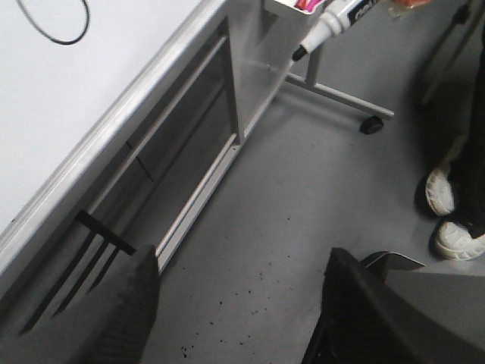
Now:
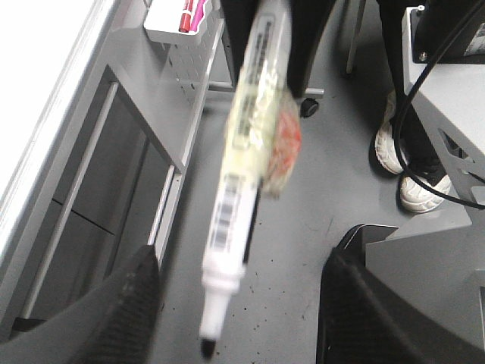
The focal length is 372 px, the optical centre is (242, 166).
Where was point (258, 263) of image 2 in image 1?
[274, 254]
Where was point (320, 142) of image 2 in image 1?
[372, 161]
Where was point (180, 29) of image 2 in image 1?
[296, 6]
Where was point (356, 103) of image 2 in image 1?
[420, 136]
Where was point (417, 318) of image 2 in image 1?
on the gripper
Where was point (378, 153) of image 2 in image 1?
[428, 190]
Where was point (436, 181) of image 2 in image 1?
[477, 234]
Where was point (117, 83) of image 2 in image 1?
[225, 36]
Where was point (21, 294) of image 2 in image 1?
[95, 190]
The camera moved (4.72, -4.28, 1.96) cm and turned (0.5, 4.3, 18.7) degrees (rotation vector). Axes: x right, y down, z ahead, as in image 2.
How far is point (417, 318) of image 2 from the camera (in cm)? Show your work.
Same point in image 1: it moves with the camera, so can't triangulate
Depth ≈ 7.7 cm
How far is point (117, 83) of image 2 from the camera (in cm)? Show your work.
Same point in image 1: (225, 36)
Lens distortion: small
Without the rotation = (225, 36) rotated by (-0.5, -4.3, -18.7) degrees = (157, 55)
Shift in x = 157 - 117 = 40 px
Pixels from centre = 157 - 242 = -85 px
Depth = (focal length · move right - pixels from centre · move ahead) / shift = (372 · 4.72 - (-85) · 1.96) / 40 = (1755.84 - (-166.6)) / 40 = 1922.44 / 40 = 48.1 cm
